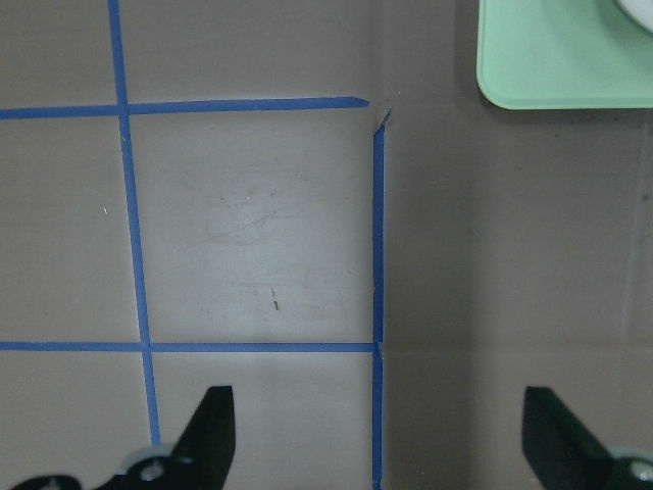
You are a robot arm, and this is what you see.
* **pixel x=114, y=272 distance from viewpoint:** 47.5 cm
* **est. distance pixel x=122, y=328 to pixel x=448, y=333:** 33.1 cm
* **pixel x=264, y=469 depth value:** 50.6 cm
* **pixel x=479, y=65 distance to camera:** 41.4 cm
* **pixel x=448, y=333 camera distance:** 46.8 cm
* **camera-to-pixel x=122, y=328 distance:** 48.5 cm
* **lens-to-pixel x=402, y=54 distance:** 42.3 cm
